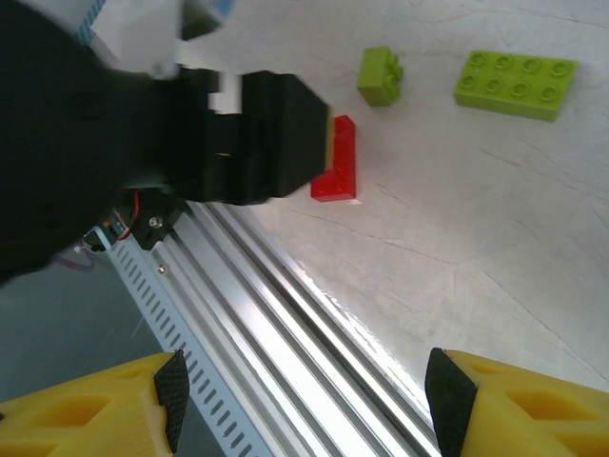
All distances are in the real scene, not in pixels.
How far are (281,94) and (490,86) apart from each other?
0.155 meters

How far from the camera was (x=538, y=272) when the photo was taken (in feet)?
0.756

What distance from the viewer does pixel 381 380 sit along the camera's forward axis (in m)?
0.265

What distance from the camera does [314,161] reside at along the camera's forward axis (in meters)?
0.197

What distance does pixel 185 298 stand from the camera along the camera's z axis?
1.201 ft

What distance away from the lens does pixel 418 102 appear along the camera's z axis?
0.933ft

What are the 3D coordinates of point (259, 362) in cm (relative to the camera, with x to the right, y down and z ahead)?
(-3.5, 11.2, 31.6)

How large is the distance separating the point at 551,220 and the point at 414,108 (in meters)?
0.124

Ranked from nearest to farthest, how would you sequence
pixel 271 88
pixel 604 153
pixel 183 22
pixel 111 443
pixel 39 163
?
1. pixel 111 443
2. pixel 39 163
3. pixel 271 88
4. pixel 183 22
5. pixel 604 153

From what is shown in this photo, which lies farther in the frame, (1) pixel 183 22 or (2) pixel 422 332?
(2) pixel 422 332

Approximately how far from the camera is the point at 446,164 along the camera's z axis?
26.7 cm

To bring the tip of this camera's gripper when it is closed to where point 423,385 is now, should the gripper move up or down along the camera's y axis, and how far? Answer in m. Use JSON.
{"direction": "down", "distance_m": 0.070}

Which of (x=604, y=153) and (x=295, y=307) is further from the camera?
(x=295, y=307)

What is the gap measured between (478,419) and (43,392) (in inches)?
3.20

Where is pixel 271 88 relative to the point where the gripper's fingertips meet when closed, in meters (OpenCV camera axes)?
(-0.014, -0.100, 0.078)

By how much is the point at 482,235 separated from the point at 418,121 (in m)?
0.098

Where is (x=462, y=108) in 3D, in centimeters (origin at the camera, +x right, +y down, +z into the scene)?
(11.7, -8.8, 26.8)

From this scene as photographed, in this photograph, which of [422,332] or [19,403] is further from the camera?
[422,332]

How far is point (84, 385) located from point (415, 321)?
22.7 cm

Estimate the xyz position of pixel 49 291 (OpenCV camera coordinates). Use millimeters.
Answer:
(-311, 77, 459)

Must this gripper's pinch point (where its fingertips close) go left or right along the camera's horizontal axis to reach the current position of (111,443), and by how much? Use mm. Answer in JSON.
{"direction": "left", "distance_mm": 32}

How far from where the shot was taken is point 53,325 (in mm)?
439

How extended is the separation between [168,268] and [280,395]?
0.172m

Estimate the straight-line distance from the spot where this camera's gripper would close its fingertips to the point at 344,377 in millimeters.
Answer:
203

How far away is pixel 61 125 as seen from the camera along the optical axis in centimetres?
8.3

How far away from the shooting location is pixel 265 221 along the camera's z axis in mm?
335

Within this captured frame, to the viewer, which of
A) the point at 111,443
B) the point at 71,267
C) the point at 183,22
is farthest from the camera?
the point at 71,267
